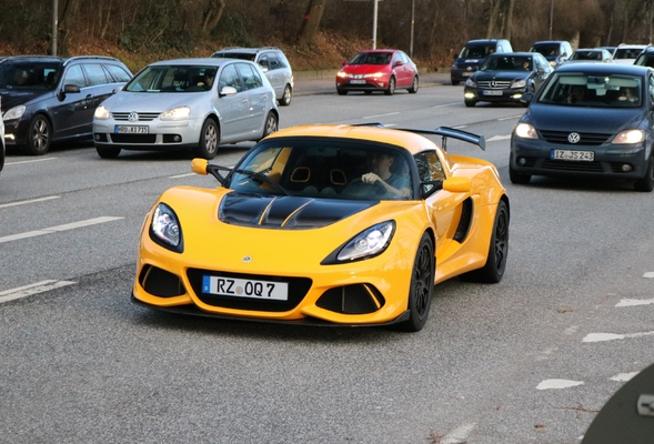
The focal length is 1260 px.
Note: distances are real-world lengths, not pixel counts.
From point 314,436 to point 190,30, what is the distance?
44.8 meters

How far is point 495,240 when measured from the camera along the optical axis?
30.5 feet

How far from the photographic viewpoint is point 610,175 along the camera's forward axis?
52.2 feet

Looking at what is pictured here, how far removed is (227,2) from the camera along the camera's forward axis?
55.0 metres

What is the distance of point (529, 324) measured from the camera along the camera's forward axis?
7.85 meters

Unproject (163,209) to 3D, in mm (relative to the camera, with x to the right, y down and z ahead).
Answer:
(-995, -78, 7661)

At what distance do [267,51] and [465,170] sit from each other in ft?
86.0

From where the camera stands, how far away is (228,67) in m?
20.9

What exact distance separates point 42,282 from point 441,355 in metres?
3.23

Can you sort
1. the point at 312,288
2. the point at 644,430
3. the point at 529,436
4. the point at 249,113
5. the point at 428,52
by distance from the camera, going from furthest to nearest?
the point at 428,52
the point at 249,113
the point at 312,288
the point at 529,436
the point at 644,430

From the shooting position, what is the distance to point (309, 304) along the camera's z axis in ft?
22.9

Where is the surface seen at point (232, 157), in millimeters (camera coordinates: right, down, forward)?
(-1534, -1055, 20429)

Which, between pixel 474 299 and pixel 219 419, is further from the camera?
pixel 474 299

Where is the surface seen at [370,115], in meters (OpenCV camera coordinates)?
(1.07, -2.62, 31.03)

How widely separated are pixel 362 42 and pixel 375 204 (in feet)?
194

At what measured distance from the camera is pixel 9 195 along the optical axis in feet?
47.5

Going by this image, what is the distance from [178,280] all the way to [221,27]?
1833 inches

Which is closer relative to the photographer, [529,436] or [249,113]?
[529,436]

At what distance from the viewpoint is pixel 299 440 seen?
203 inches

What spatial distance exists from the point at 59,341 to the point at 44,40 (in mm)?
34547

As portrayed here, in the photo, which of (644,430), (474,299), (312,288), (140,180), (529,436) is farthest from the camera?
(140,180)

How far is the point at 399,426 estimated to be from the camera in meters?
5.41

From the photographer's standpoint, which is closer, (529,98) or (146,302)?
(146,302)
